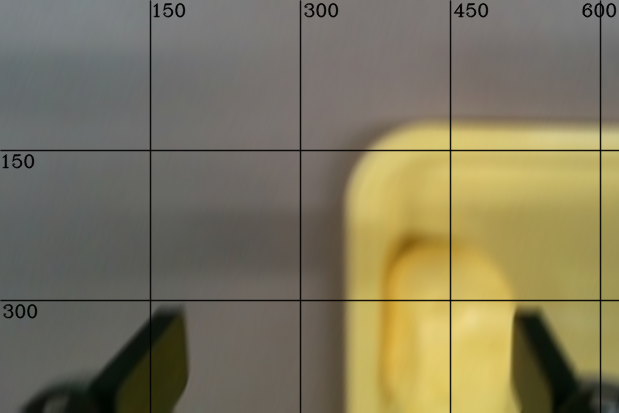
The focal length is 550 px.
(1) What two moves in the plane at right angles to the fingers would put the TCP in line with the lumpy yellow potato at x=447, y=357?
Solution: Adjust 0.037 metres to the right and 0.037 metres down.
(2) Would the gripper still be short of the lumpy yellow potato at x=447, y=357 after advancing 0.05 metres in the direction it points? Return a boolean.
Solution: True
